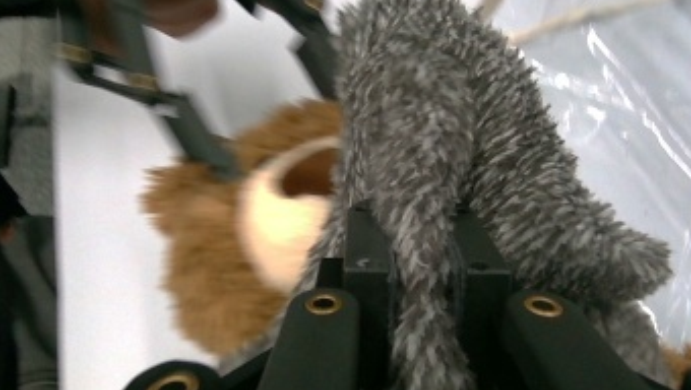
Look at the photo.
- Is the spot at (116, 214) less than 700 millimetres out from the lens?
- Yep
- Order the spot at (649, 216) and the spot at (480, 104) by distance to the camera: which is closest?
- The spot at (480, 104)
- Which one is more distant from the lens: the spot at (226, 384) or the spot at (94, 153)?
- The spot at (94, 153)
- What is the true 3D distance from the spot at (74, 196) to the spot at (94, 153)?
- Around 32 millimetres
